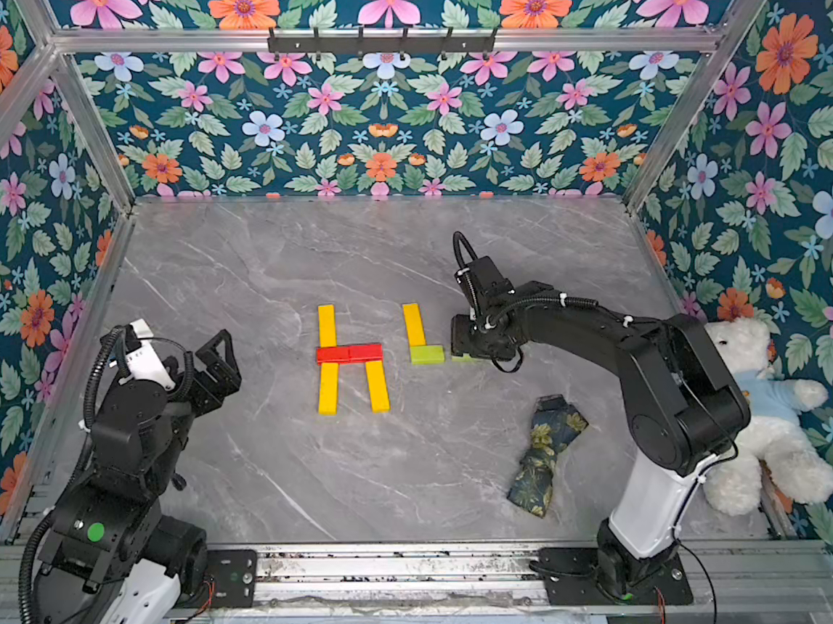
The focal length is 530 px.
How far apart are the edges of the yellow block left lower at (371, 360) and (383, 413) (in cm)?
9.2
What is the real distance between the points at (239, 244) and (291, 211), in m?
0.14
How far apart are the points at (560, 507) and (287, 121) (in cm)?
85.4
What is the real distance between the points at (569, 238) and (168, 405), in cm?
93.1
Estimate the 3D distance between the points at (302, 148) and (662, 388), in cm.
85.0
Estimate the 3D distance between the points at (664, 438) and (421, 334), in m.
0.52
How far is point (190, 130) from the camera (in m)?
1.12
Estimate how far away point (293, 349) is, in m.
0.99
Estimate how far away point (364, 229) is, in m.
1.17
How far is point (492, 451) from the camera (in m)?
0.87
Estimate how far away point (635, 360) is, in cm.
50.2
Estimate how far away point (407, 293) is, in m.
1.07
